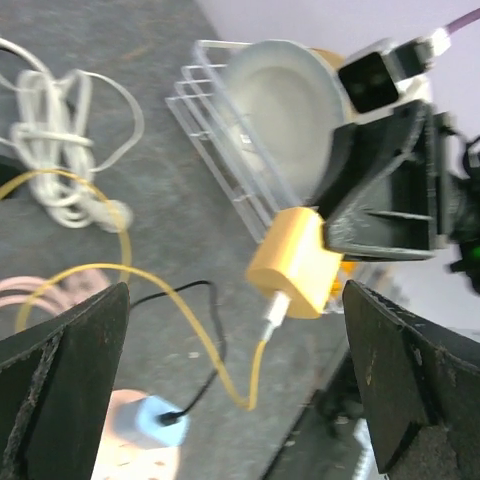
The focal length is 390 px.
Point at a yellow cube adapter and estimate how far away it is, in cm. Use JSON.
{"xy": [292, 265], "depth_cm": 18.6}
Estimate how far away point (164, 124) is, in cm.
55.3
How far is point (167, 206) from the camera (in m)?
0.494
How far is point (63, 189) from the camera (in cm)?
38.1
